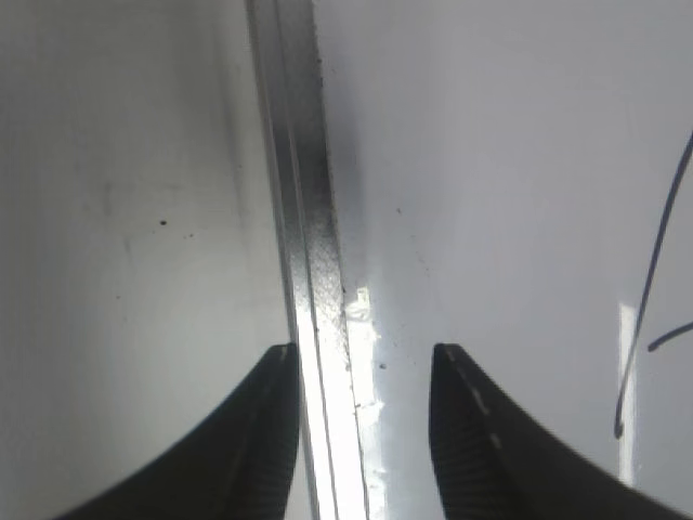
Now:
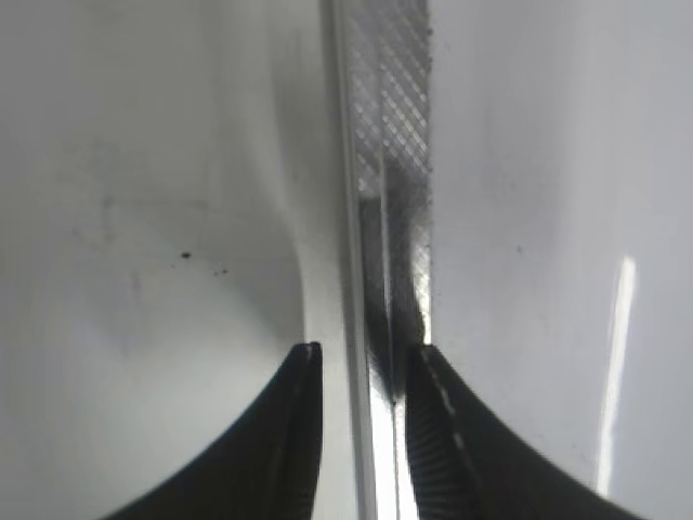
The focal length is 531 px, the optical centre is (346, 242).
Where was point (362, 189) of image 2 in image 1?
[285, 171]
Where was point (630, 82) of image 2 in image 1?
[467, 88]
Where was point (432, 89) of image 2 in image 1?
[325, 99]
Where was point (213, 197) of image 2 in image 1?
[180, 183]
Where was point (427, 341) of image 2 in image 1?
[344, 284]
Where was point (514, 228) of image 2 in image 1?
[399, 195]
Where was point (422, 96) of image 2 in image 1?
[318, 104]
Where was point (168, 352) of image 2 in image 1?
[152, 301]
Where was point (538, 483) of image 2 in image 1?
on the gripper
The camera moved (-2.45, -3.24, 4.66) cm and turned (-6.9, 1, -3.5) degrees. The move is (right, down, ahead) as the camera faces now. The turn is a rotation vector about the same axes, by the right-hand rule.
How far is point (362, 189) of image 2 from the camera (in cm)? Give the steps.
Match in image 1: (285, 171)
Lens distortion: small
With the camera's turn undone = (285, 171) rotated by (6.9, -1, 3.5) degrees = (281, 100)
Disparity in y = 100 - 189 = -89 px
Pixels from centre = 100 - 242 = -142 px
Depth = (focal length * move down - pixels from centre * move ahead) / disparity = (531 * (-3.24) - (-142) * 4.66) / (-89) = (-1720.44 - (-661.72)) / (-89) = -1058.72 / (-89) = 11.9 cm
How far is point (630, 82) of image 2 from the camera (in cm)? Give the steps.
Match in image 1: (467, 88)
Lens distortion: small
With the camera's turn undone = (467, 88) rotated by (6.9, -1, 3.5) degrees = (474, 25)
Disparity in x = 474 - 630 = -156 px
Pixels from centre = 474 - 346 = 128 px
Depth = (focal length * move right - pixels from centre * move ahead) / disparity = (531 * (-2.45) - 128 * 4.66) / (-156) = (-1300.95 - 596.48) / (-156) = -1897.43 / (-156) = 12.2 cm
